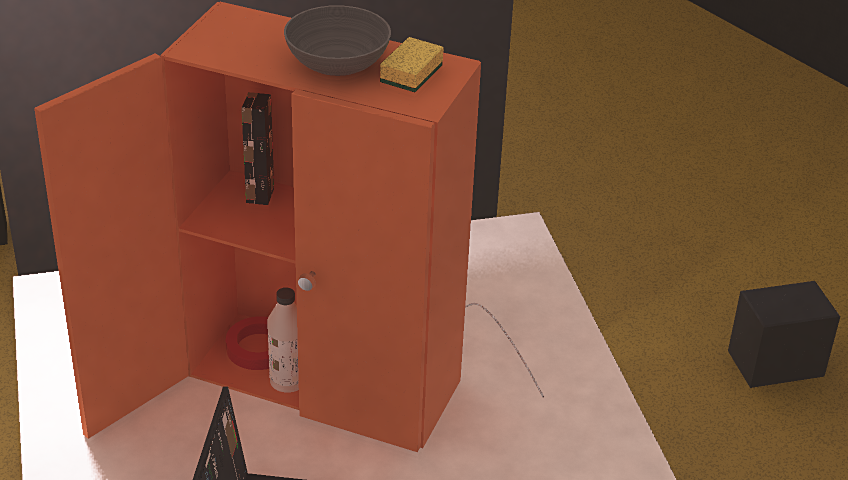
Operator: Is the bottle at [283, 342] or is the sponge at [411, 64] the farther one from the camera?
Robot: the bottle
Operator: The bowl at [337, 39] — depth?
Robot: approximately 2.20 m
Operator: what depth is the box at [258, 148] at
Robot: approximately 2.35 m
Operator: what is distance between the sponge at [411, 64] and the bowl at [337, 39]
Robot: approximately 0.15 m
Operator: How far does the surface at [431, 227] lie from the point of view of this shot?
Robot: approximately 2.16 m
Operator: What is the depth value of the surface at [73, 328]?
Robot: approximately 2.28 m
